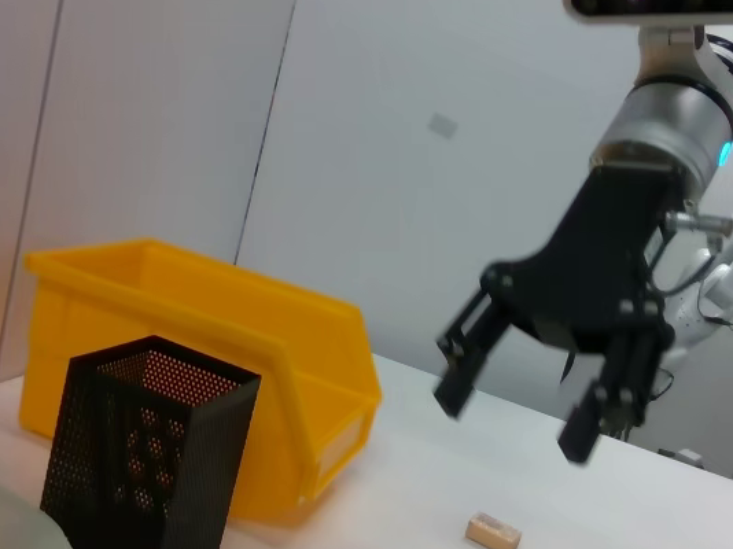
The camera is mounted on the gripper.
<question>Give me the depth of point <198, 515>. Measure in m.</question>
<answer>The depth is 0.427m.</answer>
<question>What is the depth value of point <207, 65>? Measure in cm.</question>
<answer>Its depth is about 78.7cm.</answer>
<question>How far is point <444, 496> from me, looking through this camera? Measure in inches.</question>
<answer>Approximately 24.7in.</answer>
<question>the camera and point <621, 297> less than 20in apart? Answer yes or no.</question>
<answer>yes</answer>
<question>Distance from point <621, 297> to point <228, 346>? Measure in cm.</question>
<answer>Straight line: 22.4cm.</answer>
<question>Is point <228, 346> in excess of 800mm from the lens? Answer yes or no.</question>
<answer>no</answer>
